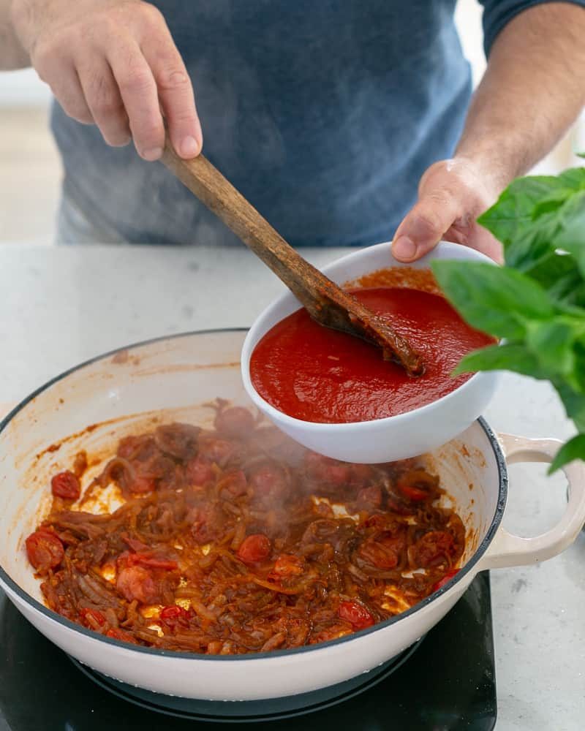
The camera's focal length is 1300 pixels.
Say the depth of the red tomato sauce at (360,366). Report lengths in centimetres. Roughly is fine.
Answer: 79
Let me know the depth of the white ceramic bowl at (390,428). Report lengths in centimetres. Roughly is fine.
Answer: 73
Need depth of the tomato passata in bowl at (355,371) from the camera. Report lengths in centimetres. Roughly is fine.
Answer: 79
How far away from the viewer does point (112,536) sit (centimetres)? Roughly is fine.
Answer: 89
Quick one: depth of point (376,428) (centimetres)? Roughly is fine.
Answer: 73
Compare the depth of point (572,101) and point (208,593); which is closer to the camera?
Answer: point (208,593)
Estimate how far from the lens the bowl rim at (352,425) is. Report lengths in centimetres. Roughly is fine.
Answer: 73
how far away is the wooden spoon at (289,262) from the camera in this shot
Report lengths in centimetres. Roughly is fine.
Answer: 83
